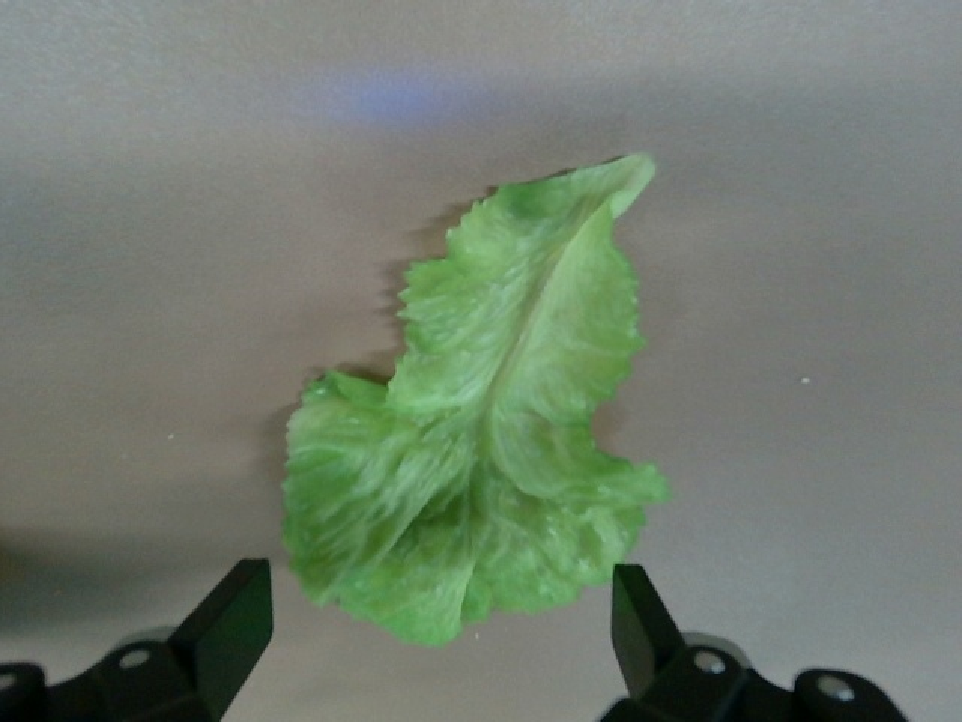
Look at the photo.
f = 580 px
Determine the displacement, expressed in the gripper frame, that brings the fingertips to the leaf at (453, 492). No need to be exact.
right: 0.00m, then up: 0.02m, then forward: 0.02m
